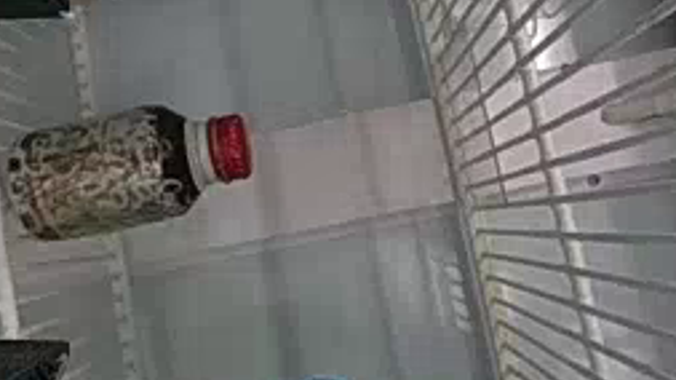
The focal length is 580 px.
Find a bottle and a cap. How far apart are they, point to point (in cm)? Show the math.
Bottle: at (108, 172), depth ≈ 30.4 cm
Cap: at (231, 151), depth ≈ 31.4 cm
Difference across the image ≈ 6.5 cm
Depth difference = 31.4 - 30.4 = 1.0 cm
Total distance = √(difference across the image² + depth difference²) = √(6.5² + 1.0²) = 6.6 cm
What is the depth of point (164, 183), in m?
0.307
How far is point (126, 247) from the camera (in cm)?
46.7
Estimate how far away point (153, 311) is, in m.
0.475
